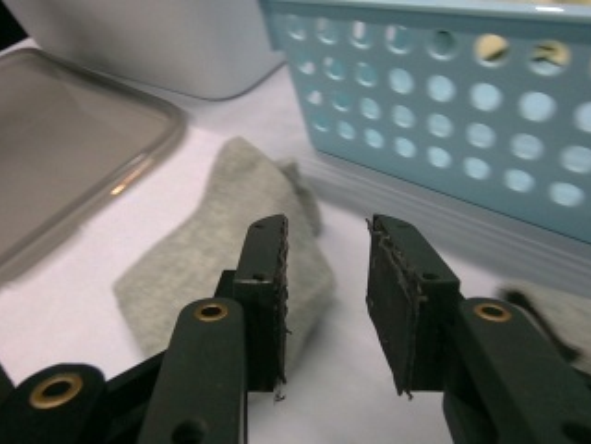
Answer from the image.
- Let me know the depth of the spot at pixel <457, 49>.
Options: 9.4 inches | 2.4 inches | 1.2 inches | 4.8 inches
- 4.8 inches
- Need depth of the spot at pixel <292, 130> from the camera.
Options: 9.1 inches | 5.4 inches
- 9.1 inches
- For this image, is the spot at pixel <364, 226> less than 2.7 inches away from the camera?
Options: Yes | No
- No
